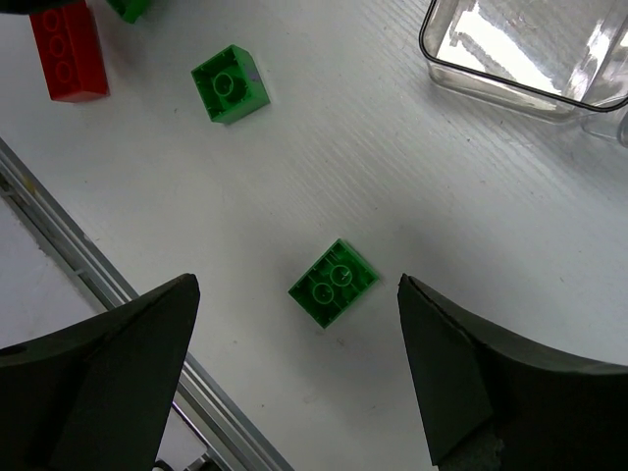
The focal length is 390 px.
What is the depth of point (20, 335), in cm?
35.6
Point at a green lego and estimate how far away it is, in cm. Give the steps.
Pixel: (340, 275)
Edge pixels: (314, 264), (352, 303)
Span in the image = √((352 - 314)² + (303 - 264)²) = 54 px
Actual span ≈ 3.2 cm
Distance from the camera = focal length · actual span / span in the image = 390 · 3.2 / 54 = 23.1 cm
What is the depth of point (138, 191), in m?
0.282
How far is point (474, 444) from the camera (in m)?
0.081
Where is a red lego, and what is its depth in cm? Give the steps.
Pixel: (66, 38)
Edge pixels: (41, 61), (98, 47)
Span in the image = √((98 - 41)² + (61 - 47)²) = 59 px
Actual span ≈ 3.9 cm
Distance from the camera = focal length · actual span / span in the image = 390 · 3.9 / 59 = 25.8 cm
